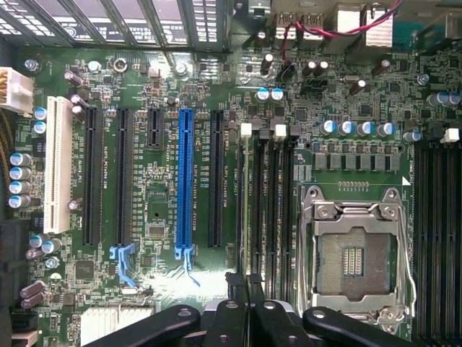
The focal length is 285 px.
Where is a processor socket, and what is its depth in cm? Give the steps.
Position in the image: (354, 250)
Edges: (296, 257), (408, 260)
Span in pixels = sqrt((408 - 296)^2 + (260 - 257)^2) = 112 px
Actual span ≈ 7.8 cm
Distance = focal length * actual span / span in pixels = 285 * 7.8 / 112 = 19.8 cm
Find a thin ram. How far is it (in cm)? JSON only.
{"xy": [240, 209], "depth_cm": 19.4}
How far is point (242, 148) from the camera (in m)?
0.194
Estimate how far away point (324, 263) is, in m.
0.194
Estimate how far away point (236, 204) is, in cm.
19.4
